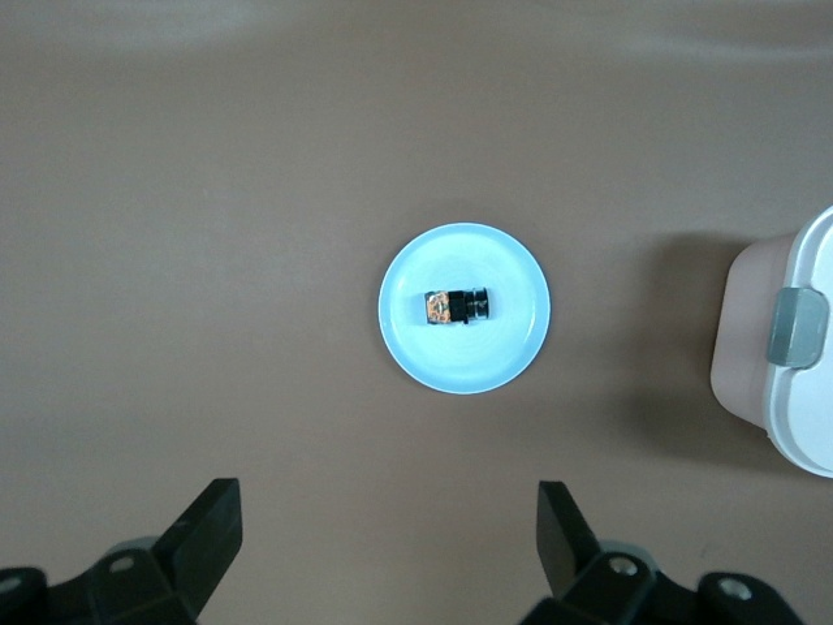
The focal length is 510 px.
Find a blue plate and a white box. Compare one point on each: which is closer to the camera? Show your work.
Blue plate: pixel (456, 363), depth ~ 56.7 cm
White box: pixel (801, 417), depth ~ 41.1 cm
Comparison: 41.1 < 56.7
Closer to the camera: white box
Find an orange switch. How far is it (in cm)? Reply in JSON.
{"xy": [456, 309], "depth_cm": 53.3}
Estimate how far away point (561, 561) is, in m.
0.125
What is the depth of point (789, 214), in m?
0.555
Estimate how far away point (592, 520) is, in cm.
57.6
